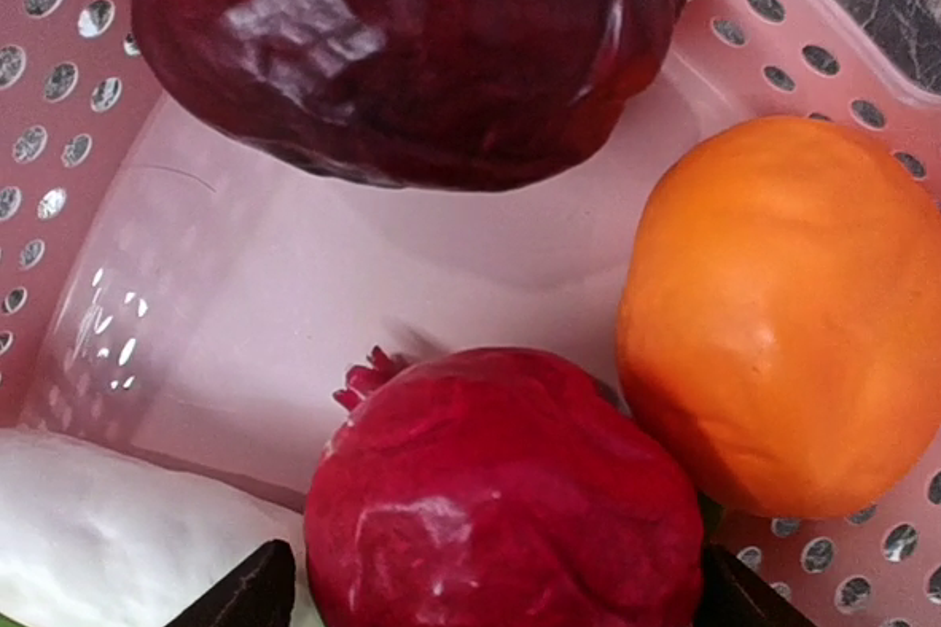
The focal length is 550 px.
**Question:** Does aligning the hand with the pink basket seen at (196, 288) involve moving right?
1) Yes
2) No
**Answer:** 2) No

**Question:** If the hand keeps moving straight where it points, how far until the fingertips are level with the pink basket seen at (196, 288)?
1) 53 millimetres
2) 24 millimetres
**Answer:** 1) 53 millimetres

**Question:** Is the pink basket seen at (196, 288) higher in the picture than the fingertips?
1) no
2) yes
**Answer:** 2) yes

